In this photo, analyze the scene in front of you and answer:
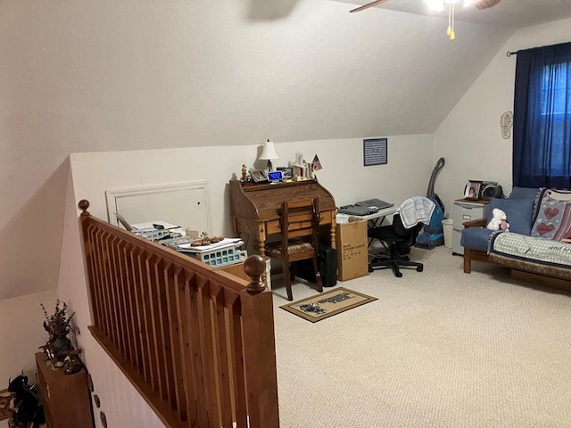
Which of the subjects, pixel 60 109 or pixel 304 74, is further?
pixel 304 74

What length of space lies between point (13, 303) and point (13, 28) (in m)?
2.81

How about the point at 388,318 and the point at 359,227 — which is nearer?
the point at 388,318

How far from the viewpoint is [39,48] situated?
7.84 feet

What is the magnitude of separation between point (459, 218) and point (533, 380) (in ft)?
9.28

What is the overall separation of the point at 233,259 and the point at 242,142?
1694 mm

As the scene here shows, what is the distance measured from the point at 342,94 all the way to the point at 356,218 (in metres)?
1.24

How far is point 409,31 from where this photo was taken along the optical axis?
12.6 ft

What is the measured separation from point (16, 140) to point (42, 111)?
0.26m

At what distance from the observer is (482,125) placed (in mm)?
5363

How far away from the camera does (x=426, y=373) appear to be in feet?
9.00

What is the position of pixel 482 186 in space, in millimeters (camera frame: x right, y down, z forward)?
(2336, -323, 5262)

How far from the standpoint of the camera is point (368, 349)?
10.1 ft

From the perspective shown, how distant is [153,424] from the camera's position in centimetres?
214

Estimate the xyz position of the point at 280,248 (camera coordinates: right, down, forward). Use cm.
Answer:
(-5, 32, 409)

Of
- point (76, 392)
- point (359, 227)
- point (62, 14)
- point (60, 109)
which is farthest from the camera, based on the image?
point (359, 227)

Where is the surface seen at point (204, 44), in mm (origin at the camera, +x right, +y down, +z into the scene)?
(-527, -1110, 2895)

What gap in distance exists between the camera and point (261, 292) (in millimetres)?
1318

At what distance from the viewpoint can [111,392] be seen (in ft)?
9.63

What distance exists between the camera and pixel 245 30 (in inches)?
116

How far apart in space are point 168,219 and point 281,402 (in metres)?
1.82

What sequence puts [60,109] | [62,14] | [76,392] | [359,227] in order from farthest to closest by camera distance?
[359,227] → [76,392] → [60,109] → [62,14]
